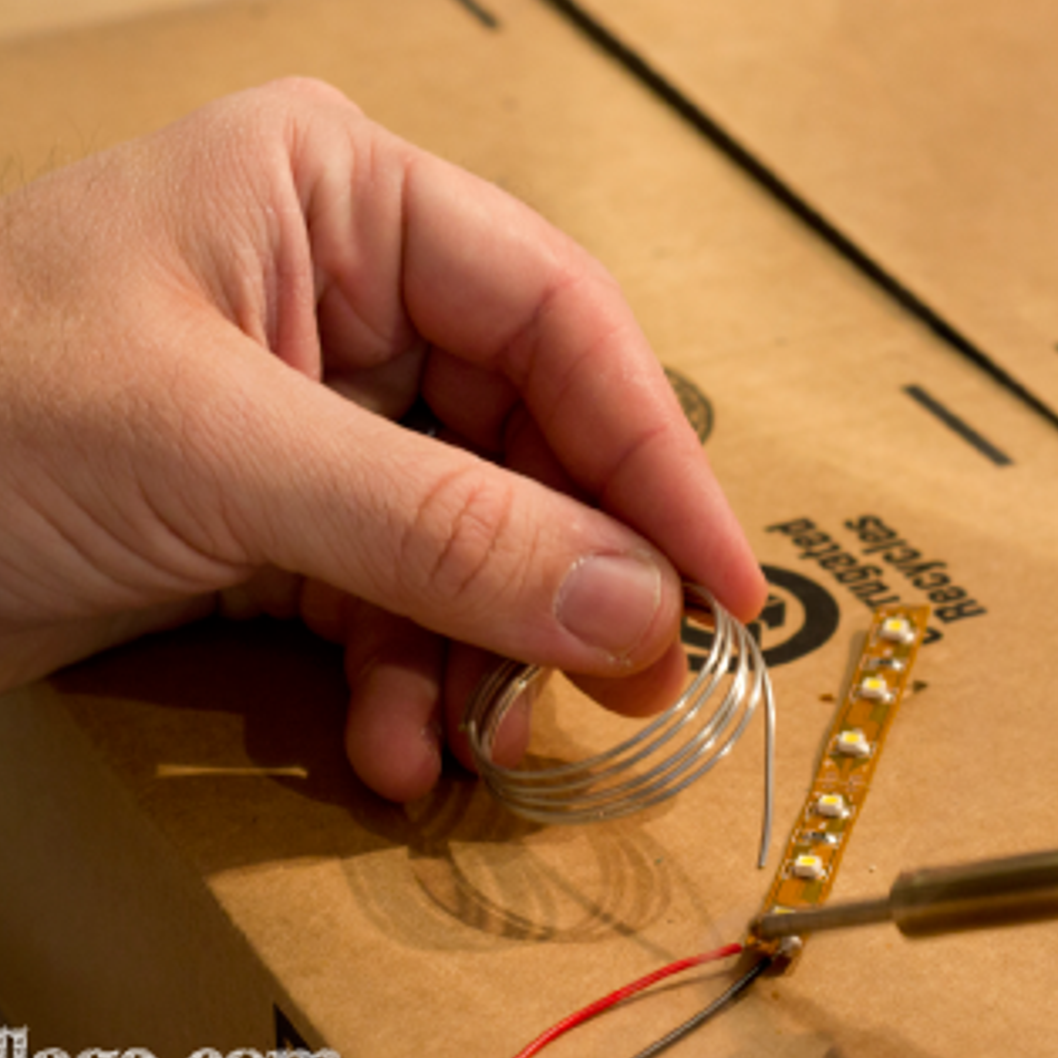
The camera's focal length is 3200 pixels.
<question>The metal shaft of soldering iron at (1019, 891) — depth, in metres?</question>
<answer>roughly 0.463 m</answer>
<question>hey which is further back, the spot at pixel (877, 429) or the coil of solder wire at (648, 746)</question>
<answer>the spot at pixel (877, 429)</answer>
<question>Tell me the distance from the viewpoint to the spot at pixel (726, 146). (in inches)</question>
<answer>roughly 27.6 in</answer>
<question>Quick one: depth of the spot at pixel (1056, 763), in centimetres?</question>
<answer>roughly 53.0 cm</answer>
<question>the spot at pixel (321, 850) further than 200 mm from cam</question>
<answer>yes</answer>
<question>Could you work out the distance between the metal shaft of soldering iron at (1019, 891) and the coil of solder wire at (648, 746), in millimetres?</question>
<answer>roughly 85 mm</answer>
